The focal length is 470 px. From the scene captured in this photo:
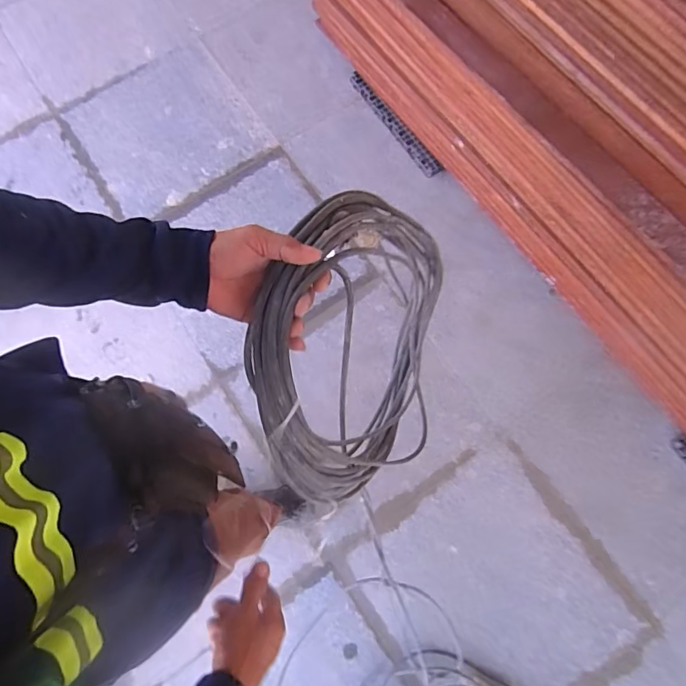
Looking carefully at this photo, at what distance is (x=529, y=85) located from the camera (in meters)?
1.234

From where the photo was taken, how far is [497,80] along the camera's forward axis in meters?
1.270

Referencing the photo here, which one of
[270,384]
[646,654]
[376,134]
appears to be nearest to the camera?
[270,384]

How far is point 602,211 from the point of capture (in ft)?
3.712

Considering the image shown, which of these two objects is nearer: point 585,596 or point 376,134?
point 585,596

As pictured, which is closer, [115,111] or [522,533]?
[522,533]

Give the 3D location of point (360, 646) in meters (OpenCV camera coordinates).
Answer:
(0.045, 0.763, 1.177)

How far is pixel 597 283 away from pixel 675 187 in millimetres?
277

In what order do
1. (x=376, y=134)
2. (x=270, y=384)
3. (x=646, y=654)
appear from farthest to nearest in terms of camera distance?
(x=376, y=134) → (x=646, y=654) → (x=270, y=384)

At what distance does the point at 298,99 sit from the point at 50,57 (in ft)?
3.189

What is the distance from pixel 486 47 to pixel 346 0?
52.8 centimetres

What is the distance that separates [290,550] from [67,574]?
1033mm

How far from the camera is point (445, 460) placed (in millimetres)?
1299

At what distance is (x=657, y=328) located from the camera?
1.177 meters

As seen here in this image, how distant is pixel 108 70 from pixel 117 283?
1.687m

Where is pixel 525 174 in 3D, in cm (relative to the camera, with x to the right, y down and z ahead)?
(49.5, -45.7, 126.9)

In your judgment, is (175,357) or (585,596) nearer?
(585,596)

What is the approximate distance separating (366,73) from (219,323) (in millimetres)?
991

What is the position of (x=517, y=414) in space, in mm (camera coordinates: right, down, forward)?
(497, 204, 1334)

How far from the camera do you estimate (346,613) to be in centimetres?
120.2

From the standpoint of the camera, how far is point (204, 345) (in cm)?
142.0

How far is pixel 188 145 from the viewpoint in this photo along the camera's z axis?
5.332ft

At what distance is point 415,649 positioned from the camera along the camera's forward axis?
1.160m
